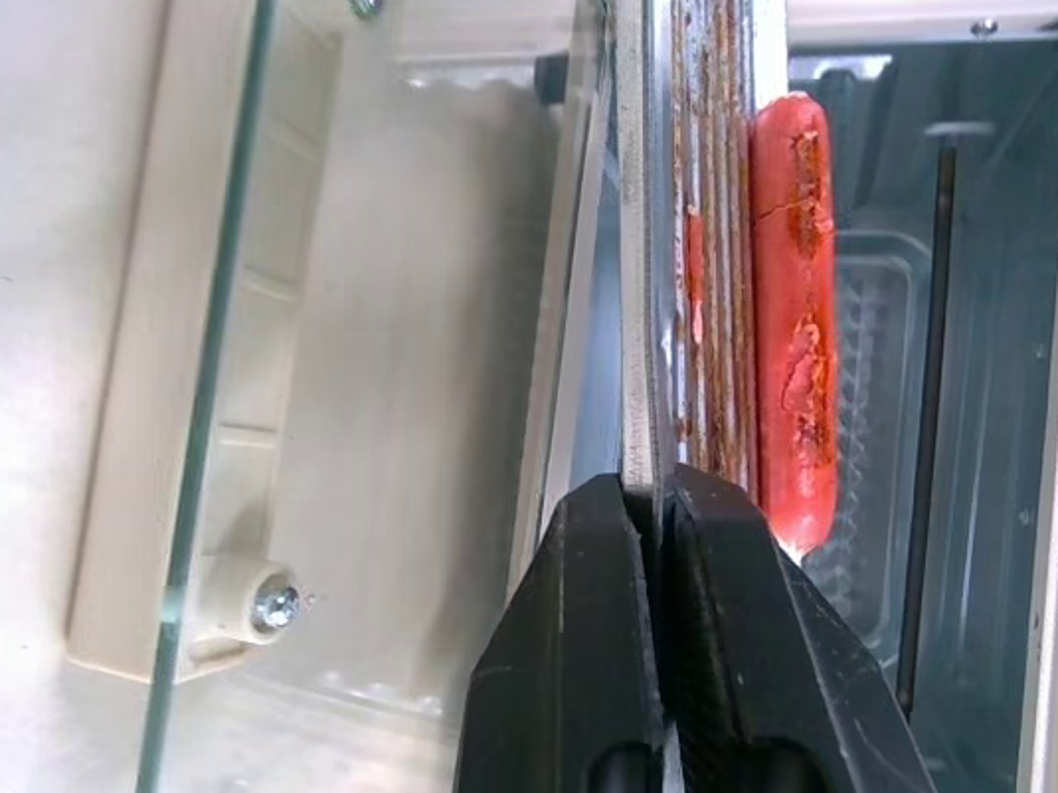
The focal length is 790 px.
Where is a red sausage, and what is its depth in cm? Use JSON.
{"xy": [792, 200], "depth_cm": 14.3}
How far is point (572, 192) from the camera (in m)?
0.251
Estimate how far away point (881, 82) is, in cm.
29.0
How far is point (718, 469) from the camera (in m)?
0.126
